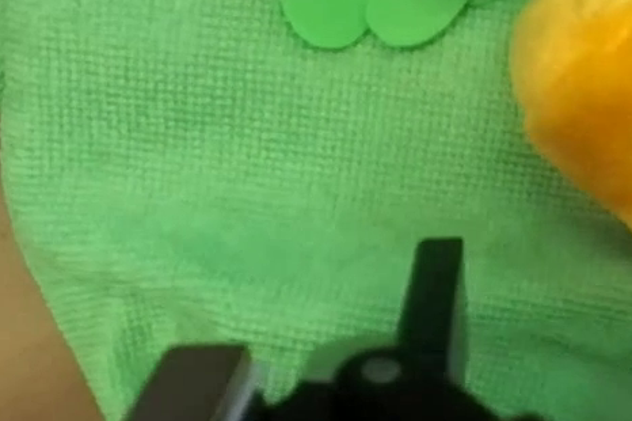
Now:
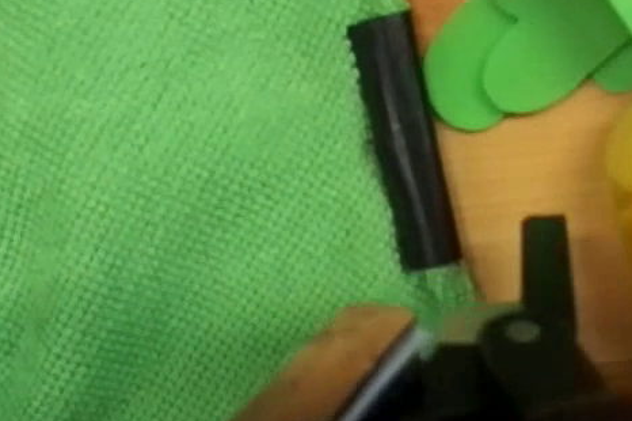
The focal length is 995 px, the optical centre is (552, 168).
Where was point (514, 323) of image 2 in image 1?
on the gripper
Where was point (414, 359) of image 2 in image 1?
on the gripper
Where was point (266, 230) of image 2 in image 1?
out of view
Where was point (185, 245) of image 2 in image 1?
out of view
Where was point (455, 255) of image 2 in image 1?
out of view
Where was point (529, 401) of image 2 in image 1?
on the gripper
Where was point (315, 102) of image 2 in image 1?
out of view
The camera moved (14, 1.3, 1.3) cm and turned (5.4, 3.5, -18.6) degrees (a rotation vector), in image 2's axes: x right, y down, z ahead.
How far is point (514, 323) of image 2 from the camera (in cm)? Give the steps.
Match in image 1: it moves with the camera, so can't triangulate
Depth ~ 12.8 cm
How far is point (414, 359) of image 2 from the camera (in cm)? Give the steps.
Match in image 1: it moves with the camera, so can't triangulate
Depth ~ 12.0 cm
